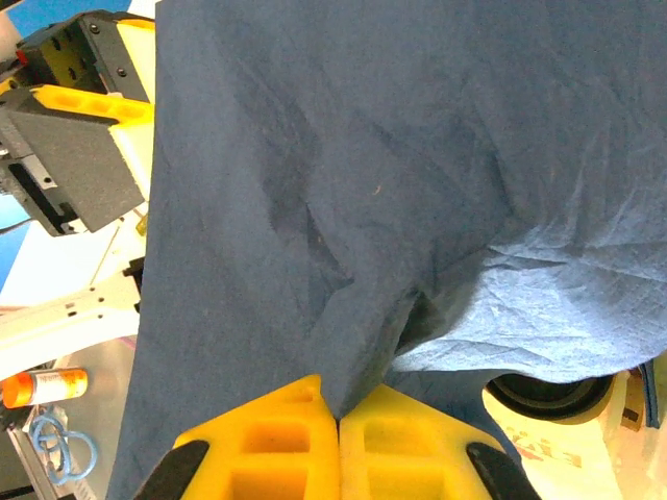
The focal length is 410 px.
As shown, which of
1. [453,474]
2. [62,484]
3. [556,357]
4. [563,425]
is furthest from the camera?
[62,484]

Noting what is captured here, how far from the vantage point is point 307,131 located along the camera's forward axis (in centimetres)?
10.5

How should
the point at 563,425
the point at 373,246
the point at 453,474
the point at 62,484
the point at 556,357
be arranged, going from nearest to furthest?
the point at 453,474, the point at 373,246, the point at 556,357, the point at 563,425, the point at 62,484

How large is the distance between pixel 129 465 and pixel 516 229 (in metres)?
0.117

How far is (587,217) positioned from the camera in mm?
90

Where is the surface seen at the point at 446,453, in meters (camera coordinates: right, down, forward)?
(0.017, 0.030, 0.061)

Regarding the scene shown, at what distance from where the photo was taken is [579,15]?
0.309ft

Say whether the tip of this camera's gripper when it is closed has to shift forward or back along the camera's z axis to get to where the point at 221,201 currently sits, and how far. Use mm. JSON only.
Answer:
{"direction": "forward", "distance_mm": 20}

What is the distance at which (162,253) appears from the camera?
0.396ft

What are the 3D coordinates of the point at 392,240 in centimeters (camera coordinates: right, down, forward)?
(1.3, -0.2, 8.7)

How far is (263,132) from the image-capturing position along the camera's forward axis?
0.108 m

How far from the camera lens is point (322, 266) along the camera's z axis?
0.097 meters

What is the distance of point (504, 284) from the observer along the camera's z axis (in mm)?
91

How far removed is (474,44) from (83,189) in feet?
0.512

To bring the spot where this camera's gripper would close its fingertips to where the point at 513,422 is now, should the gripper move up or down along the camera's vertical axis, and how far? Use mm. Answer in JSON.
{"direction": "down", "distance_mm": 88}

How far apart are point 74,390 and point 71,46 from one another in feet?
2.161

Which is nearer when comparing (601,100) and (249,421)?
(249,421)

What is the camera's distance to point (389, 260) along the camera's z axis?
3.35 inches

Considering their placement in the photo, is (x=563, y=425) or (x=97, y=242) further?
(x=97, y=242)

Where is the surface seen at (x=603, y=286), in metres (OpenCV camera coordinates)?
(0.063, 0.009, 0.094)

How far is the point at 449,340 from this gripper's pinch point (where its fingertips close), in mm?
30

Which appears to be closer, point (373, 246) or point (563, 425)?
point (373, 246)

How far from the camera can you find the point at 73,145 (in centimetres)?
15.5

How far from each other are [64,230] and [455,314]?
0.182m

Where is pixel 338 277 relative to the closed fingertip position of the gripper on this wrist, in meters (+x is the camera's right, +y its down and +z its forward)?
(0.000, -0.027, 0.001)

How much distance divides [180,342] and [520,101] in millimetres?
105

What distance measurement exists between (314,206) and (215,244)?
33mm
